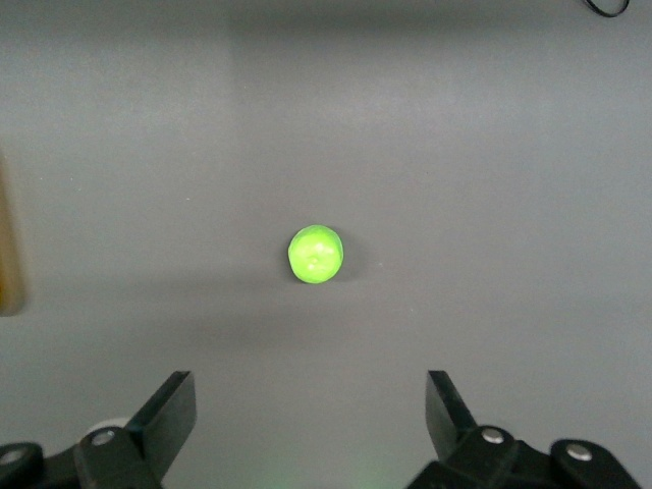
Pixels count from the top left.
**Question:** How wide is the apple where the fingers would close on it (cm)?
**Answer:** 7.4 cm.

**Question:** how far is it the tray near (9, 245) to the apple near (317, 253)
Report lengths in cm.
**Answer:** 46.0 cm.

